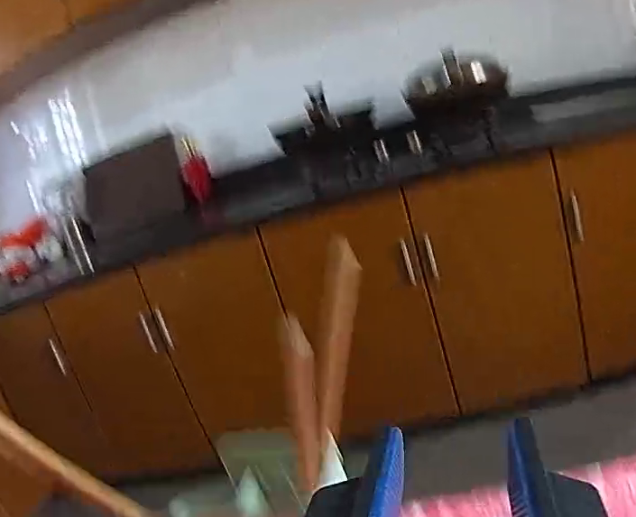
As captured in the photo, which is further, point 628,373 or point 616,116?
point 628,373

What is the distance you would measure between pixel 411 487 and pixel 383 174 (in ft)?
2.703

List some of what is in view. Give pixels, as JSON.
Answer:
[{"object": "counter", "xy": [622, 98]}]

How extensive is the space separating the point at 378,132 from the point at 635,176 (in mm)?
801

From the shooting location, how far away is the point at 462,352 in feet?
4.805

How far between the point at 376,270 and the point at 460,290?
8.88 inches

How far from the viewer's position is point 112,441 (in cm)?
174.0

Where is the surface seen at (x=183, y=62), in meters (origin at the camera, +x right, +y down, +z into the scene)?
(-0.523, -0.713, 1.939)

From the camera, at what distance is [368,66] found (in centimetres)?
183.7

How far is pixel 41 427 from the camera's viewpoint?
5.856ft

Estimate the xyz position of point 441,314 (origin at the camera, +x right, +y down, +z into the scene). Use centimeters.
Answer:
(32.4, 14.7, 143.8)

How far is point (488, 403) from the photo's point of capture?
4.933 feet

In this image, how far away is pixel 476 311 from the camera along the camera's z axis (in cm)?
142.1

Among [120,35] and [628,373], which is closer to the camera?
[628,373]

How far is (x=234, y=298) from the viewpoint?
1.508 m

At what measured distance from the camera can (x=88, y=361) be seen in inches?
64.85

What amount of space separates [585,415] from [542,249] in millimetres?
497
